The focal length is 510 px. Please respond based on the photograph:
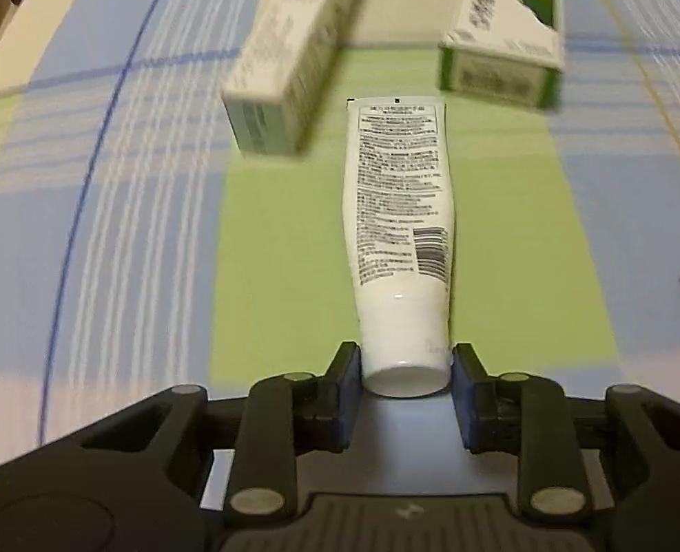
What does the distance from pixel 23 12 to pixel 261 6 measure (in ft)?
0.679

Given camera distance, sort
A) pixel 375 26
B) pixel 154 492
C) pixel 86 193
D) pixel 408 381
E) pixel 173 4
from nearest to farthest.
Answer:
pixel 154 492, pixel 408 381, pixel 86 193, pixel 375 26, pixel 173 4

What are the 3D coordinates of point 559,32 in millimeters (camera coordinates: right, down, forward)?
(101, -115, 206)

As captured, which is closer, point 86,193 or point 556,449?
point 556,449

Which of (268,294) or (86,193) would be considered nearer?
(268,294)

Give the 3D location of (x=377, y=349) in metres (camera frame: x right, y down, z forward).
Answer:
(0.011, 0.022, 0.156)

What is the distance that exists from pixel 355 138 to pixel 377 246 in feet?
0.185

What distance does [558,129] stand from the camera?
0.217 m

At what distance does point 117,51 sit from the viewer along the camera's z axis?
0.872 ft

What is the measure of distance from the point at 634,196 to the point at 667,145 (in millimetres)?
43

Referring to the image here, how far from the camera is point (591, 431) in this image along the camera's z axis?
0.297 feet

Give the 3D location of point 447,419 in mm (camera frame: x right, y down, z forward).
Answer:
(35, 49, 167)

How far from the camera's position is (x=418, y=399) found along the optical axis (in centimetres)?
17.1

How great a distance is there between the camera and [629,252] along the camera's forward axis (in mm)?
187

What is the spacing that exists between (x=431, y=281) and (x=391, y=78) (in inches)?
4.76

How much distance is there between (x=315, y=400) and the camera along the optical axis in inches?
4.50

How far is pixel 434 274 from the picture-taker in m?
0.170

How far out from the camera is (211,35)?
10.38 inches

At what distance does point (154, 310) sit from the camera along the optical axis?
0.194 m

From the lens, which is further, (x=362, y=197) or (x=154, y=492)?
(x=362, y=197)

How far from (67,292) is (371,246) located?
0.133 metres

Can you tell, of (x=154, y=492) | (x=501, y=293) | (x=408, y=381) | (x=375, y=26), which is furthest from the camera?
(x=375, y=26)

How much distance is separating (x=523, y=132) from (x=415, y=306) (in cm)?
11.1
